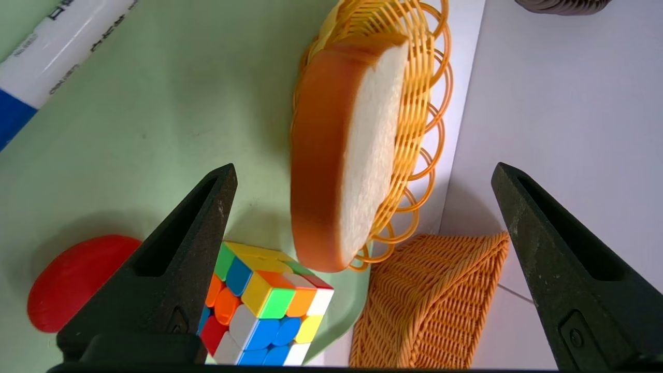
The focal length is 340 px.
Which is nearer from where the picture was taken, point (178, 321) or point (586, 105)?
point (178, 321)

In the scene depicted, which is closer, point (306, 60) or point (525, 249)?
point (525, 249)

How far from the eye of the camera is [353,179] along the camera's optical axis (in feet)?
0.433

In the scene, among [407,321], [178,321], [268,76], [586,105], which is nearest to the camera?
[178,321]

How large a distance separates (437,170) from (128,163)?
318 mm

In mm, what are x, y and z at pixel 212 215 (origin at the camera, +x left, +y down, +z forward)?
(36, 8, 99)

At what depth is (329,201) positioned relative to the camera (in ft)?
0.400

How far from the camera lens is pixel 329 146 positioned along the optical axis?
0.116 meters

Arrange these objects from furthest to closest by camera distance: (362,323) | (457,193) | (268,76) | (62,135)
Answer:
(457,193) > (362,323) > (268,76) > (62,135)

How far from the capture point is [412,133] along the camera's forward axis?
0.243 metres

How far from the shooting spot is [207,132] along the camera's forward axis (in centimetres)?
17.8

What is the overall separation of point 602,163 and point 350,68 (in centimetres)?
30.3

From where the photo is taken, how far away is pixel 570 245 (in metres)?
0.086

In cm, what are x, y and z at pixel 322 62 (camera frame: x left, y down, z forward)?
(0.4, -4.4, 11.8)

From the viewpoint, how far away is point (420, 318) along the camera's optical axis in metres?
0.261

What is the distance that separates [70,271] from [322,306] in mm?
131

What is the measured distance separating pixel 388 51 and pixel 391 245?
0.497ft

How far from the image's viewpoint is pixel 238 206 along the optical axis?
20.8cm

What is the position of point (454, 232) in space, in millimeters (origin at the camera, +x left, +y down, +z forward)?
(-156, 56, 435)

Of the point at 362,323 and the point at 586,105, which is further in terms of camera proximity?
the point at 362,323

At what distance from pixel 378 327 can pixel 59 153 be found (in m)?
0.288

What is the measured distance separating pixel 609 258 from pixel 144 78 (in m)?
0.177

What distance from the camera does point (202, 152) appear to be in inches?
7.07
